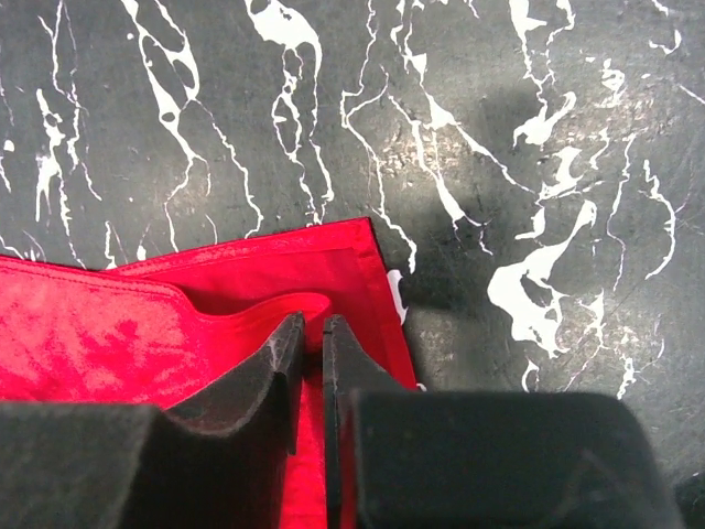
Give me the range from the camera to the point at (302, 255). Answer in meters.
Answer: approximately 0.199 m
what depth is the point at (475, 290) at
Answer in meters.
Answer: approximately 0.186 m
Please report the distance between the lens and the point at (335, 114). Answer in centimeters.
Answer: approximately 18.5 cm
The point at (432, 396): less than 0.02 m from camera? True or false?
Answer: false
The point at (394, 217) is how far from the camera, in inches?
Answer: approximately 7.4 in
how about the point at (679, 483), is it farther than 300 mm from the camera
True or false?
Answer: false
